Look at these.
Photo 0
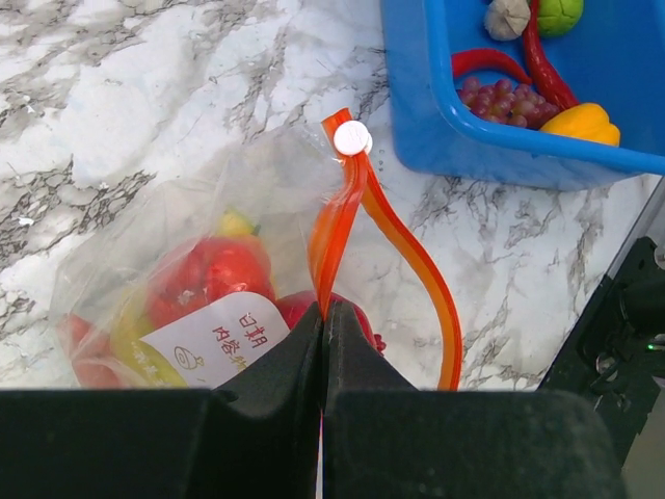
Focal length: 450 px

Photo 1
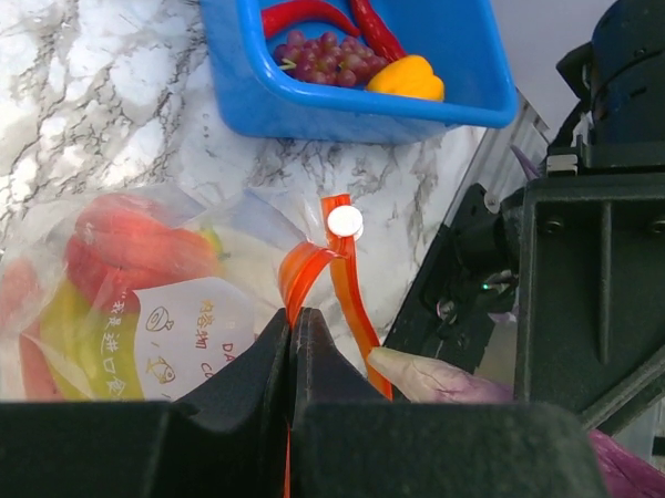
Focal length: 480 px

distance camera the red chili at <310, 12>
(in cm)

50.6

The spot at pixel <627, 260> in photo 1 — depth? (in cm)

15.0

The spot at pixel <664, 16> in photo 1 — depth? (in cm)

19.6

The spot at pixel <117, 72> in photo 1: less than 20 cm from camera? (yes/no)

no

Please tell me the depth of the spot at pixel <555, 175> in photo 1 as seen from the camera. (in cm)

16.1

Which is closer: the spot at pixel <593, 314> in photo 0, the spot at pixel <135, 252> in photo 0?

spot at pixel <135, 252> in photo 0

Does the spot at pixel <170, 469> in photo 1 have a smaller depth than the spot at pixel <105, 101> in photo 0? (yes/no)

yes

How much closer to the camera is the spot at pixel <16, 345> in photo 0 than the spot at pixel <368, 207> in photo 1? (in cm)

22.2

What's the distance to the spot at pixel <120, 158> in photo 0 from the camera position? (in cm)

35.0

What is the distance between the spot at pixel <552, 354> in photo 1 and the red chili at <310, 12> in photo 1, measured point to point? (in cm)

46.5

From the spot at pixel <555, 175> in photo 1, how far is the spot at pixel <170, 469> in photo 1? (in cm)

15.7

